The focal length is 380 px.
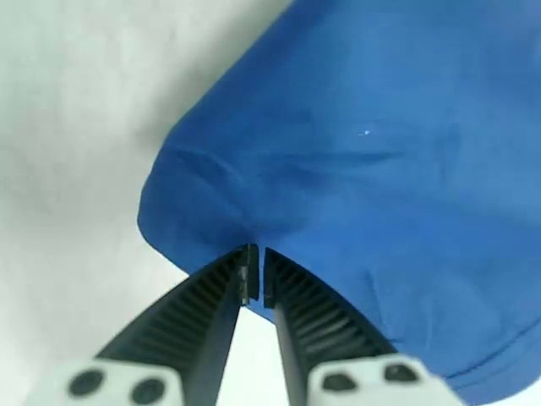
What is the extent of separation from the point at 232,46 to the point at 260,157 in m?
0.039

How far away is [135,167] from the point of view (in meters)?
0.153

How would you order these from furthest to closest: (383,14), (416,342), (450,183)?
(416,342)
(450,183)
(383,14)

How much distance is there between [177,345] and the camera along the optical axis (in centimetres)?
8.6

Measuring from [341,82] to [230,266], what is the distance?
0.235 feet

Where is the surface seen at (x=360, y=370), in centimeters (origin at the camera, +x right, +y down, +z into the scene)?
(1.6, 3.3, 7.5)

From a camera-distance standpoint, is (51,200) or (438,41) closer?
(438,41)

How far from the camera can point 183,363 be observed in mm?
82

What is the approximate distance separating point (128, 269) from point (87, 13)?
104 mm

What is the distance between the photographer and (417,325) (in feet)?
0.570

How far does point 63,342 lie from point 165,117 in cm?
13.2

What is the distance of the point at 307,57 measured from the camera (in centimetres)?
12.6

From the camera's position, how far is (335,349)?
8.5 cm

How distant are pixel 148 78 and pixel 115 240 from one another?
0.072 m

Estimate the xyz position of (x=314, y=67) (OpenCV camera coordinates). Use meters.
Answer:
(0.011, -0.045, 0.127)

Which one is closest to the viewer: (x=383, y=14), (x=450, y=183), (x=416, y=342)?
(x=383, y=14)

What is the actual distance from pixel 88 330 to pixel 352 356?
156 mm

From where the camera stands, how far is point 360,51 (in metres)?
0.125

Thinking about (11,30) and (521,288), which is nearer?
(11,30)

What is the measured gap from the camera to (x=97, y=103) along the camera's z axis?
143 mm

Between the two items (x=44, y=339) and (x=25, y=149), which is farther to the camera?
(x=44, y=339)

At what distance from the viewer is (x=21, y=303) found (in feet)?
0.603

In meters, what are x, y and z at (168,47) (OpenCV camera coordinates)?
(-0.039, -0.054, 0.134)
